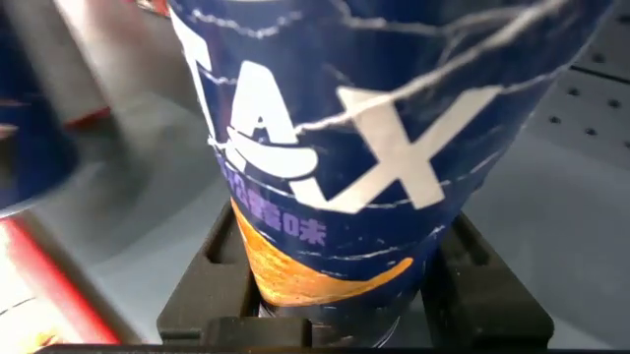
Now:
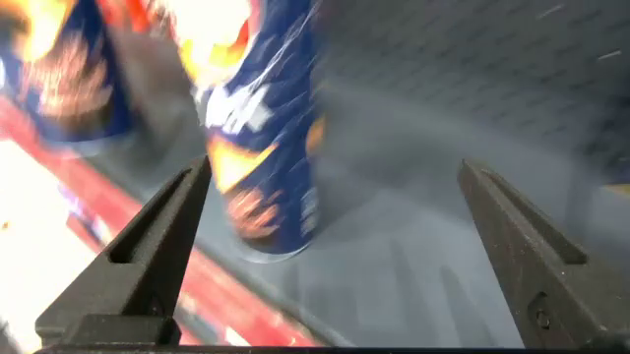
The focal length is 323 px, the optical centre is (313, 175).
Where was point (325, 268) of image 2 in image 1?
out of view
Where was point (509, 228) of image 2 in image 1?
on the gripper
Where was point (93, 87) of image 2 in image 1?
out of view
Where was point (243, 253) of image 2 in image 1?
out of view
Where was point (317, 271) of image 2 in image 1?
out of view
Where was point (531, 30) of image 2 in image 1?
out of view
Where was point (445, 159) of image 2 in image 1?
[539, 211]
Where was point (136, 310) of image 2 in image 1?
on the gripper
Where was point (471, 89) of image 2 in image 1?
[572, 107]
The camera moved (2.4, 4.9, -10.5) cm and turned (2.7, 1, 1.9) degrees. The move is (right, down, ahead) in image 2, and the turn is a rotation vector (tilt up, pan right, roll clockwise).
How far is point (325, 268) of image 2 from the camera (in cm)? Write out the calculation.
Same point in image 1: out of view, so can't triangulate
Estimated depth ≈ 23.8 cm
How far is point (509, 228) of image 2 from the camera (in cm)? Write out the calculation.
Same point in image 1: it moves with the camera, so can't triangulate
Estimated depth ≈ 9.2 cm
